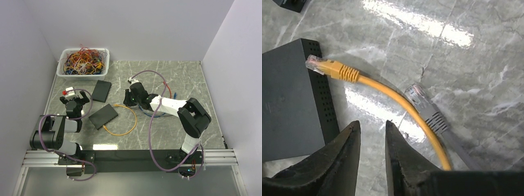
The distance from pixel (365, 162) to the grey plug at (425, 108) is 7.5 cm.
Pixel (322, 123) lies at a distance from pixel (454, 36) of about 12.7 cm.
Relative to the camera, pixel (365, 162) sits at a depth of 22.9 cm.
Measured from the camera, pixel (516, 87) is 18.2 cm away.
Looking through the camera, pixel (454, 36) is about 19.3 cm away.
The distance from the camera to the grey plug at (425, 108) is 20.4 cm.
